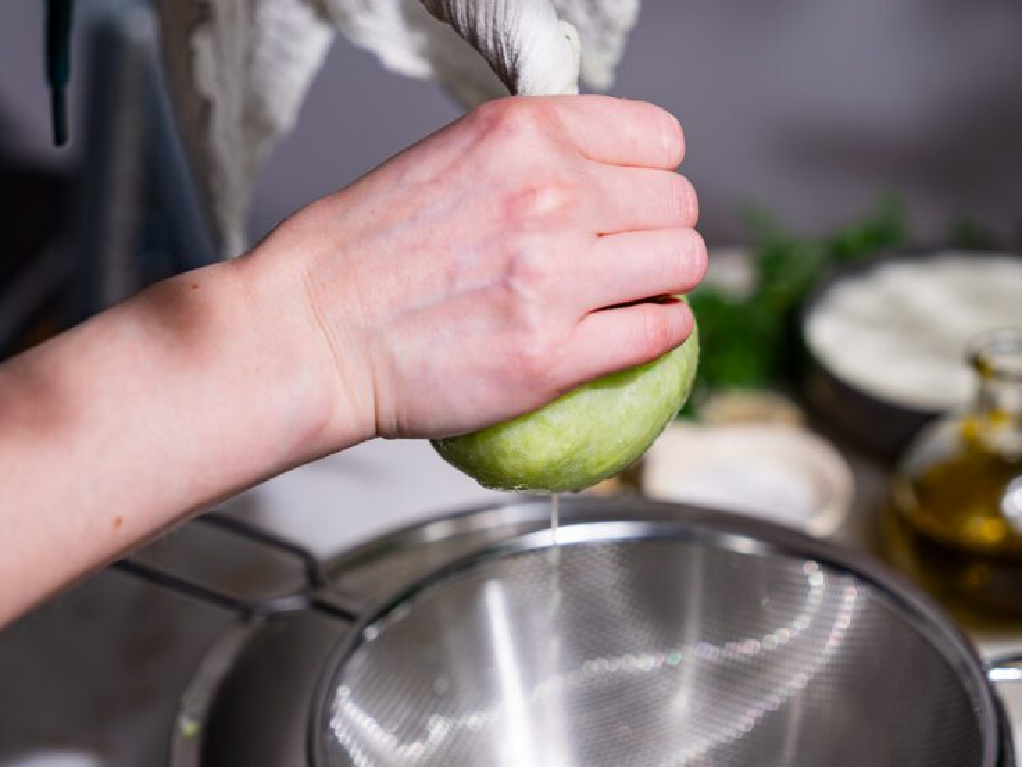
The bowl of yogurt has a depth from the camera of eight hundred seventy-two millimetres.
The estimated length of the strainer rim is one hundred ninety-nine millimetres.
Measured from the camera, the closer of the green cucumber ball and the strainer rim is the green cucumber ball.
Going straight from the glass carafe seen at (1001, 496) to the bowl of yogurt seen at (931, 331) covers one hundred fifty-six millimetres.
